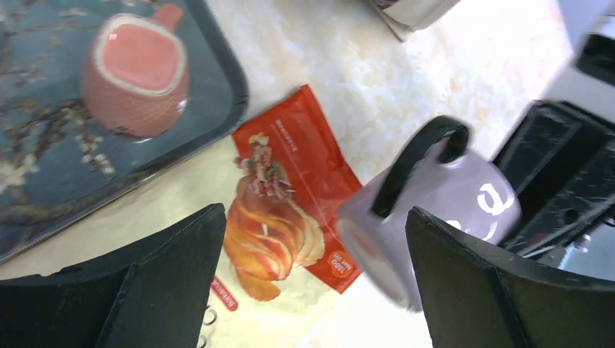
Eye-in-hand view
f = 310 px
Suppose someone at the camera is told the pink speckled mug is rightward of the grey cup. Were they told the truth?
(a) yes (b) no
b

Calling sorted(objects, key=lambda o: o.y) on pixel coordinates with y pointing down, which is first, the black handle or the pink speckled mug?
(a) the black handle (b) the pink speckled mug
b

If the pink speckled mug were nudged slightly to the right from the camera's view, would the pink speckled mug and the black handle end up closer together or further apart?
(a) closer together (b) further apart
a

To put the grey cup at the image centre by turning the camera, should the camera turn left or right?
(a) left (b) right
b

